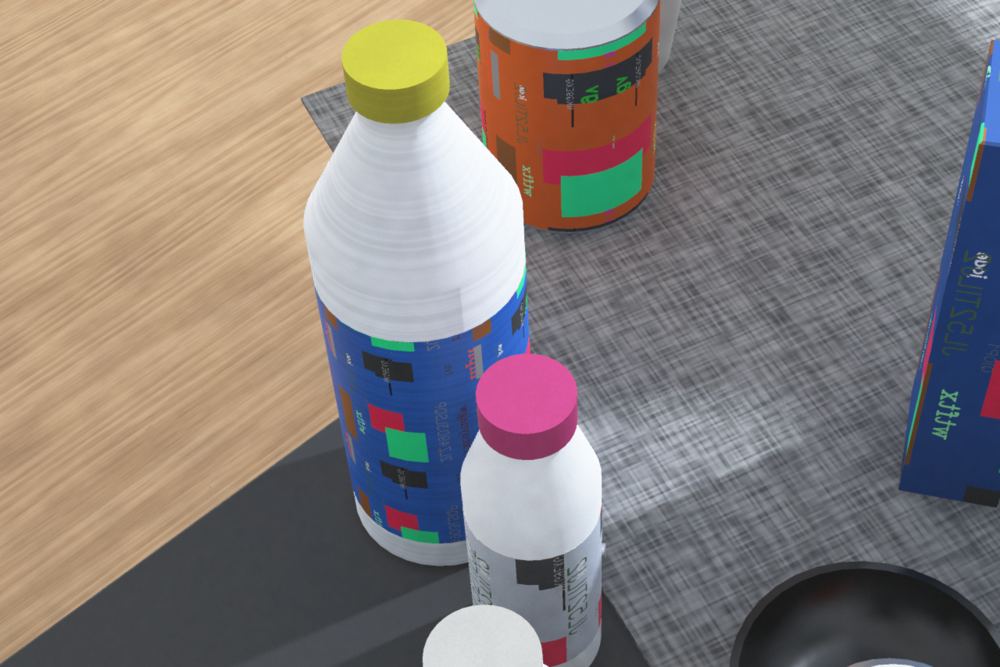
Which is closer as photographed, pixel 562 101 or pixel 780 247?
pixel 562 101

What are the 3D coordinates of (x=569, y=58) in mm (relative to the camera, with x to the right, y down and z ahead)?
(26, -105, 658)

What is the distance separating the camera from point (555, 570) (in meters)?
0.545

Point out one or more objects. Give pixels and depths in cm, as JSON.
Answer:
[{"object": "bottle", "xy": [412, 287], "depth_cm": 51.7}]

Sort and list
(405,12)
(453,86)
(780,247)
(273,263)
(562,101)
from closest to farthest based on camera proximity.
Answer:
(562,101), (780,247), (453,86), (273,263), (405,12)

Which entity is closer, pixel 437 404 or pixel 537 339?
pixel 437 404

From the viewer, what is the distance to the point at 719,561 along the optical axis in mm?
630

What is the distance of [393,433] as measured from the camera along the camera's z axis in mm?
574

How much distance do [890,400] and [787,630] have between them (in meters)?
0.120

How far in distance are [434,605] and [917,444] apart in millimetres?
184

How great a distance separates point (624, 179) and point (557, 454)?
0.751 ft

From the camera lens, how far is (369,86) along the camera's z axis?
48.2 cm

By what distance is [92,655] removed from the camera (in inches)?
24.35

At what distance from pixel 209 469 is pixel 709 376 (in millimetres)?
835

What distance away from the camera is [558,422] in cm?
50.2

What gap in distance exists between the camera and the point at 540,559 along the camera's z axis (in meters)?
0.538

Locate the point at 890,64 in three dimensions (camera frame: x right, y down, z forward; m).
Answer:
(0.180, -0.124, 0.798)

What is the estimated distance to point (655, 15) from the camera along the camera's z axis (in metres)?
0.671
